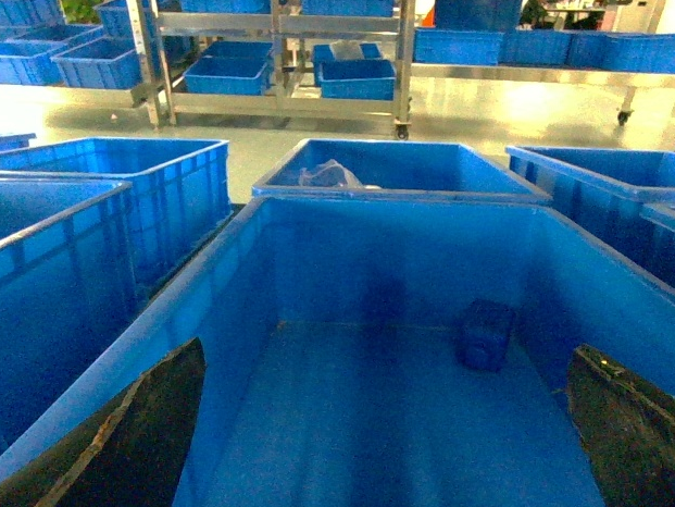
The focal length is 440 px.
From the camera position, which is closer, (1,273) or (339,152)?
(1,273)

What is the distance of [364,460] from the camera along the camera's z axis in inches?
13.96

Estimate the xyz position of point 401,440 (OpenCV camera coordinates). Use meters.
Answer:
(0.055, 0.162, 0.373)

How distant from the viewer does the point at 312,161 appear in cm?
92.3

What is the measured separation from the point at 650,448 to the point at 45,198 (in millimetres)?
646

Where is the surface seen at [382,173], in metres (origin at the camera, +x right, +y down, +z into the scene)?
(0.097, -0.172, 0.953)

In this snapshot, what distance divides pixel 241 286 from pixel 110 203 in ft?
0.716

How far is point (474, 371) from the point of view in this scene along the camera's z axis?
44.9 cm

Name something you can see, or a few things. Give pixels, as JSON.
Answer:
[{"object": "big blue bin", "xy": [426, 256]}]

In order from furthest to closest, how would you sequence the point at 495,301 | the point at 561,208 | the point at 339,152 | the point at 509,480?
the point at 339,152
the point at 561,208
the point at 495,301
the point at 509,480

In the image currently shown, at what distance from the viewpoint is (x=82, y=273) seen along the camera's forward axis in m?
0.444

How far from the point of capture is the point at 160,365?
8.8 cm

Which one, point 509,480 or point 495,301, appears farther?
point 495,301

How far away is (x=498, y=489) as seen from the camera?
1.077 feet

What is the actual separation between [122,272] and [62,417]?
0.388 metres

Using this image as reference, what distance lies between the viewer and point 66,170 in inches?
35.08

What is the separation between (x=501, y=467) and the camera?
1.133 ft

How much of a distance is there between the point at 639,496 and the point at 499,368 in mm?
394
